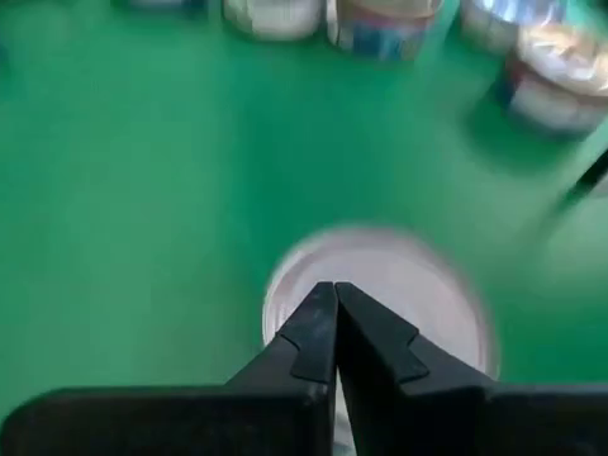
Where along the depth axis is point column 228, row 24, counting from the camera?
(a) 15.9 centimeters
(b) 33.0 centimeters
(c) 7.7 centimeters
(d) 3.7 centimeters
b
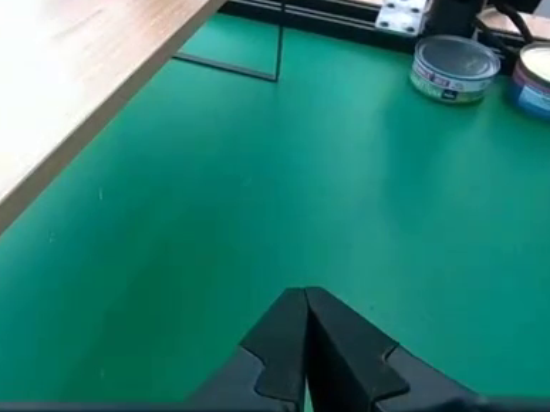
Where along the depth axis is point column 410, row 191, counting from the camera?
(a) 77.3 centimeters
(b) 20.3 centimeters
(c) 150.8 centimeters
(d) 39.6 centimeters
d
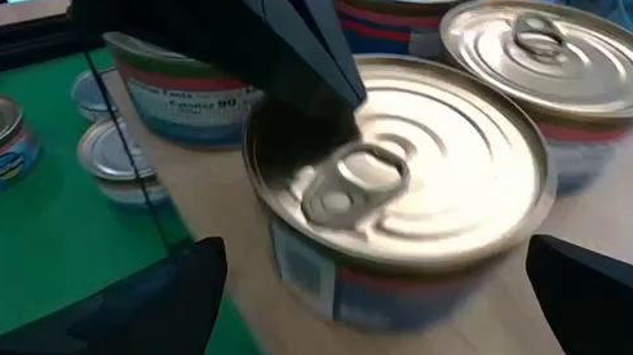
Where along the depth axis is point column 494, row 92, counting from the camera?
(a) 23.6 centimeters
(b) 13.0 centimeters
b
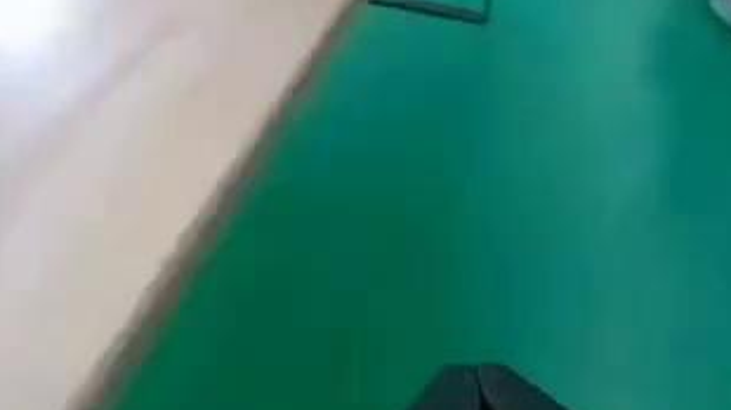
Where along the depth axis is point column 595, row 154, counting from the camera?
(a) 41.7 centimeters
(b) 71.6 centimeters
a
